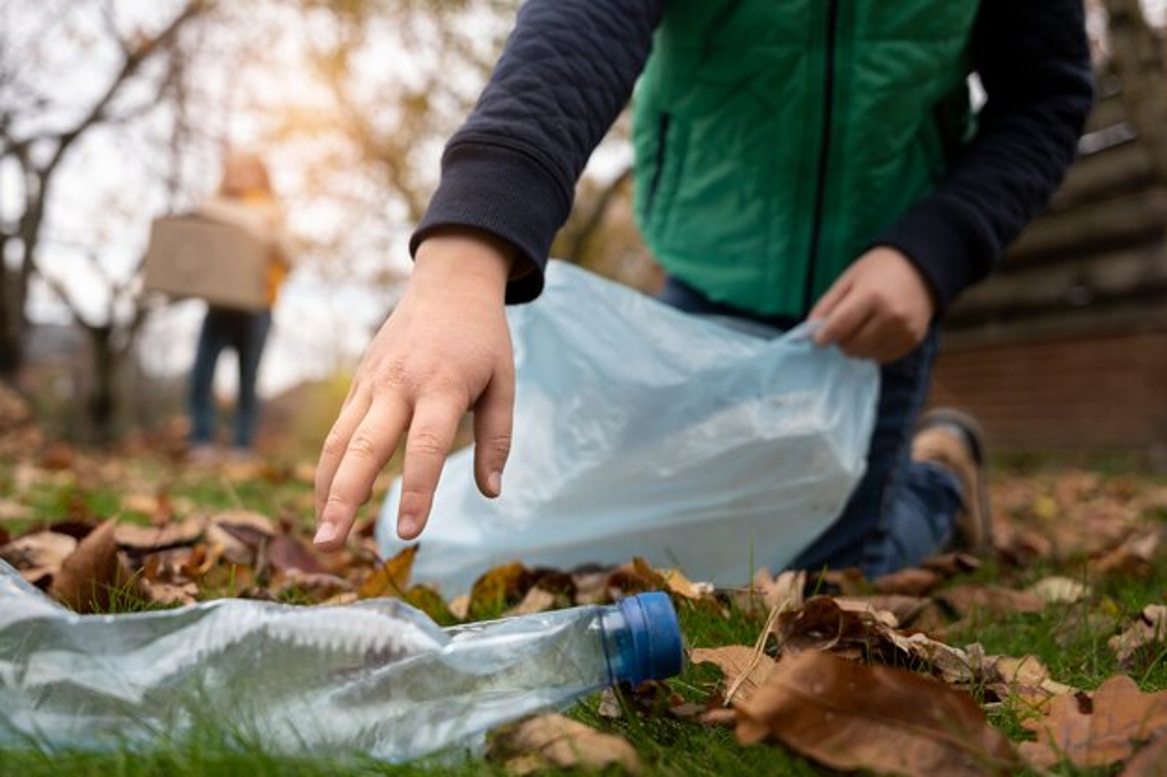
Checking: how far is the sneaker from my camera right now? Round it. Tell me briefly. Roughly 1.5m from the viewpoint.
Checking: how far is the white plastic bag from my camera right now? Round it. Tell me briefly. Roughly 1.2m from the viewpoint.
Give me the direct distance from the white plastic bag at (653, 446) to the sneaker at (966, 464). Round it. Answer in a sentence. The distance is about 0.5m.
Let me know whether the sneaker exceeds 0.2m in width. no
